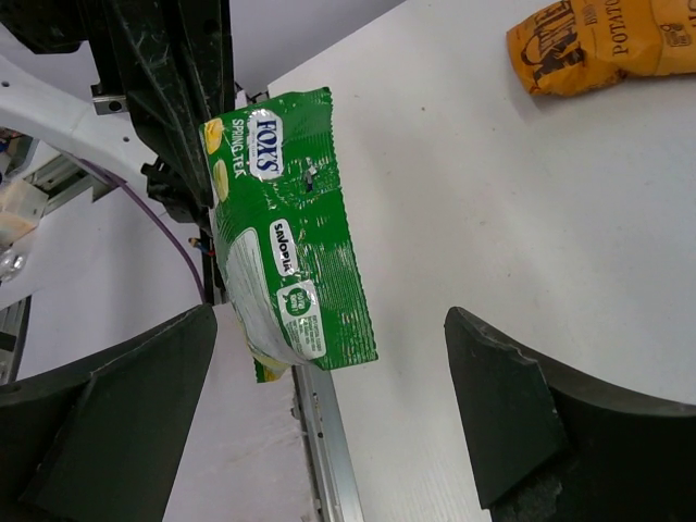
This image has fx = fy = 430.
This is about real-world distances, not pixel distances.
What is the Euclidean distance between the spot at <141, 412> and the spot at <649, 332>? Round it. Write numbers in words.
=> Fifteen inches.
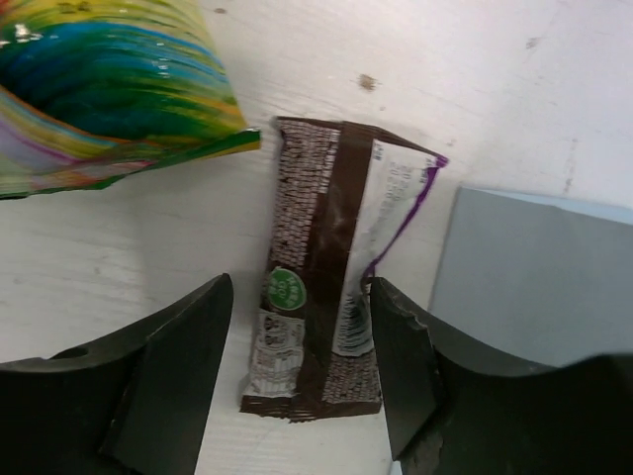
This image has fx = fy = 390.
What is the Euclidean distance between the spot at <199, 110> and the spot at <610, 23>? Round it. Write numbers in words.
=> Seven inches.
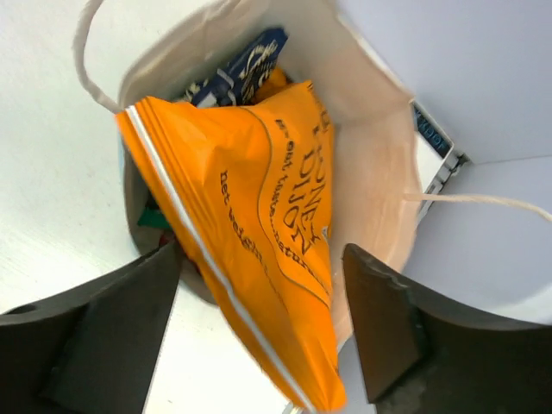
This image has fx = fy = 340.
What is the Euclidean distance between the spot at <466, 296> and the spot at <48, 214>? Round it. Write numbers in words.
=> Twenty inches.
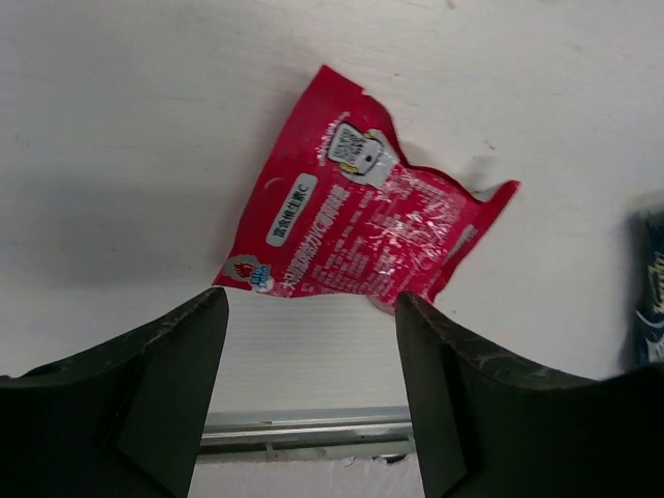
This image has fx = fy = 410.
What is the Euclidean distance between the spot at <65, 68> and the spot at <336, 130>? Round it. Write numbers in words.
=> Four inches.
